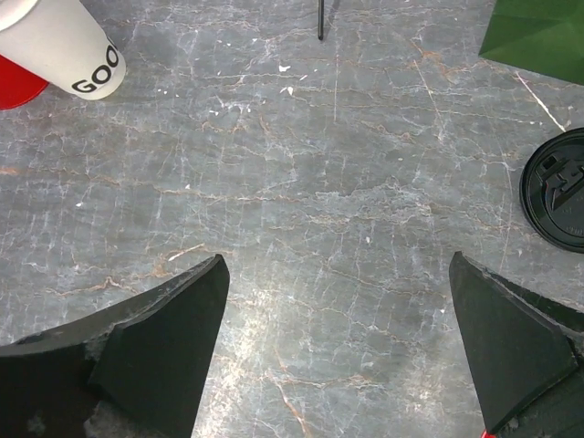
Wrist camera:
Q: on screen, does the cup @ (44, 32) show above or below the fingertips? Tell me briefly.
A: In the photo, the cup @ (44, 32) is above the fingertips.
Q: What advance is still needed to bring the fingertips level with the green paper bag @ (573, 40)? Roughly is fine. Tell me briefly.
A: About 21 cm, forward only.
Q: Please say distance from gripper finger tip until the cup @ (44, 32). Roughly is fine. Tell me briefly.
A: Something like 32 cm.
